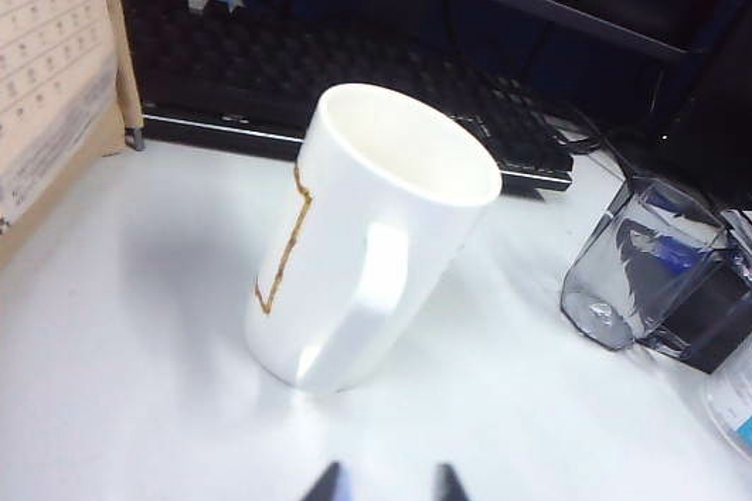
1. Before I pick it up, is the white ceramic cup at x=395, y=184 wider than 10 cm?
No
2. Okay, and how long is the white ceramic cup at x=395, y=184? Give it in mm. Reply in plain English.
Lengthwise, the white ceramic cup at x=395, y=184 comes in at around 139 mm.
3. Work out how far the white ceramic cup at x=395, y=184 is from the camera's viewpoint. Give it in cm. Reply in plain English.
The camera is separated from the white ceramic cup at x=395, y=184 by 23.2 cm.
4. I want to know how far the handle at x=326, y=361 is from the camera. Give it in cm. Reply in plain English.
In this image, the depth of the handle at x=326, y=361 is roughly 24.7 cm.
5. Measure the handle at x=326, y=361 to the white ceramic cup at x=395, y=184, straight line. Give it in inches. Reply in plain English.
Measured point to point, the handle at x=326, y=361 and the white ceramic cup at x=395, y=184 are 2.9 in apart.
